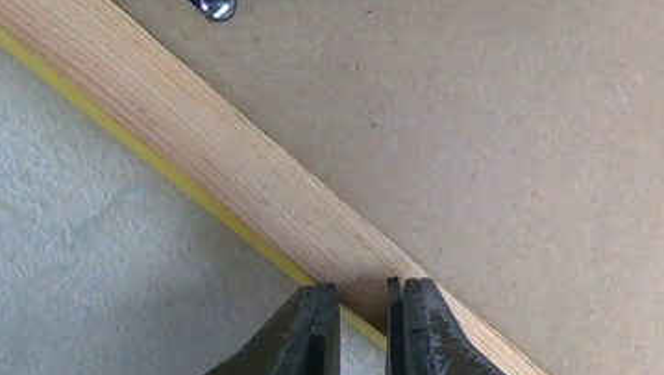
Can you measure pixel (230,193) to pixel (254,165)? Give it in cm. Format: JSON -> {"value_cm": 0.7}
How far into the scene is pixel (211,338), counting from the camera? Give it in cm. Format: JSON -> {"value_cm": 15.6}
Please report the distance between the lens and pixel (158,274). Give it in cm. Format: JSON -> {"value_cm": 15.2}
Tell me: pixel (579,30) or pixel (137,154), which is nearer the camera? Format: JSON -> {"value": "pixel (137,154)"}
